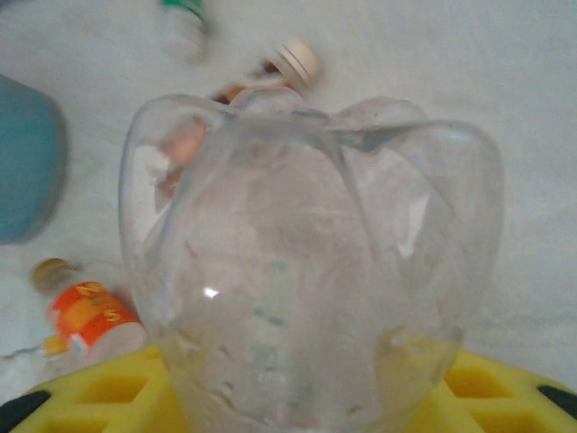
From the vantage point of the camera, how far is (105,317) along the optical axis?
12.77 inches

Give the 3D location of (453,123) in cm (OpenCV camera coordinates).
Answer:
(11.8, -6.6, 24.5)

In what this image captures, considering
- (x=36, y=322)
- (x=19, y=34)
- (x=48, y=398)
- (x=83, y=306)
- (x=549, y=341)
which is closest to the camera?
(x=48, y=398)

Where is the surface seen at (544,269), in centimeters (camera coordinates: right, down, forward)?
(16.2, 3.2, 21.8)

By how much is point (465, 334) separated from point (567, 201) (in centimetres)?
10.3

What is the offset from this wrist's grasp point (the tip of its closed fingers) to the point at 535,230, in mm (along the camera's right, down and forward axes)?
(157, -27, 129)

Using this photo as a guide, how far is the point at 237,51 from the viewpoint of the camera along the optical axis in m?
0.340

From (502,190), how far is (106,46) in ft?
1.492

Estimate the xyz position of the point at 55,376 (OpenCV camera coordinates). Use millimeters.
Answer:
(-270, 188, 414)

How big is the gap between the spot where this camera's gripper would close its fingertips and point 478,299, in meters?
0.188

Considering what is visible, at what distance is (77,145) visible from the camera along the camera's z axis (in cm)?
43.9

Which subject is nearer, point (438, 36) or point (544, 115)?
point (544, 115)

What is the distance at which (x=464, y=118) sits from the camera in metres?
0.246

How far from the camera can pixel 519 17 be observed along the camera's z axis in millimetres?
236

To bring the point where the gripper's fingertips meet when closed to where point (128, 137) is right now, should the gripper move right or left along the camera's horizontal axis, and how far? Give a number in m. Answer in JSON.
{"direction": "left", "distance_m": 0.158}

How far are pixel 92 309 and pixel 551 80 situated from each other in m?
0.405

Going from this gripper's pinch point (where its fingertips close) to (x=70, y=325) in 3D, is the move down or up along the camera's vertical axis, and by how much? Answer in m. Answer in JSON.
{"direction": "down", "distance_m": 0.063}

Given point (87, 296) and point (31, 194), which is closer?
point (87, 296)

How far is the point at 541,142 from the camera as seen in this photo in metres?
0.224

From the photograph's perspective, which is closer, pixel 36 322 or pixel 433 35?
pixel 433 35

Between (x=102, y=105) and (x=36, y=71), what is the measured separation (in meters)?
0.166

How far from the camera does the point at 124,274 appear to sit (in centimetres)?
38.1

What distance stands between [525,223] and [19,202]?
19.14 inches

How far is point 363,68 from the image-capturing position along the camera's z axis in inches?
11.10

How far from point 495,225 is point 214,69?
11.22 inches

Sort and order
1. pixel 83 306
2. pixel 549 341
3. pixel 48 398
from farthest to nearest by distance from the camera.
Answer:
1. pixel 83 306
2. pixel 549 341
3. pixel 48 398

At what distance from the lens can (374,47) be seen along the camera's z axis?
0.279 m
